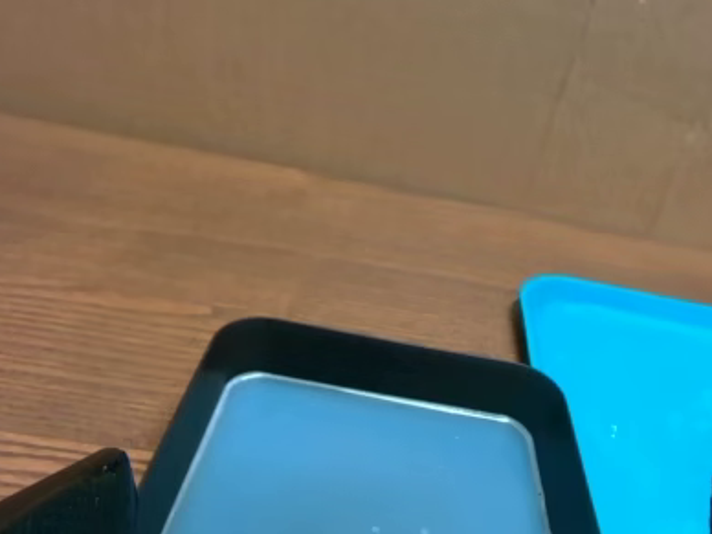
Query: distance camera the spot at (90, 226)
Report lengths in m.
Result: 0.462m
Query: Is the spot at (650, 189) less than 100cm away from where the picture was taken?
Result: yes
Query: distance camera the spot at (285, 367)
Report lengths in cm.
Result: 33.8cm
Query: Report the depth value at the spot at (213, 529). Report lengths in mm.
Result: 259mm
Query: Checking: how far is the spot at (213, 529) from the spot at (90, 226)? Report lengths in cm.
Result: 28.0cm
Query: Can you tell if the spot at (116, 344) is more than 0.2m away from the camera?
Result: yes
